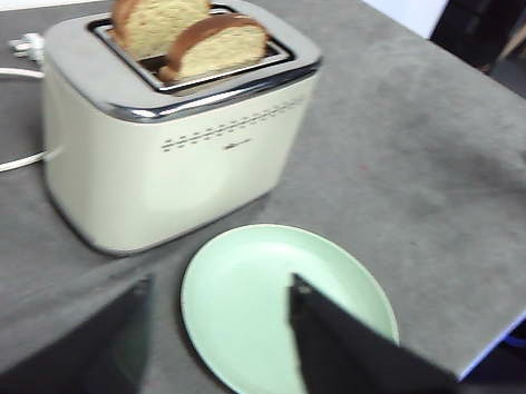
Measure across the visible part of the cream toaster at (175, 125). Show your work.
Actual size ≈ 25.1 cm
Opposite edges: (45, 142), (305, 109)
Apparent size = √((305 - 45)² + (142 - 109)²) = 262 px
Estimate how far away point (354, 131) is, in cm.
73.7
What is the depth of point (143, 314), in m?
0.115
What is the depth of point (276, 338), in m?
0.456
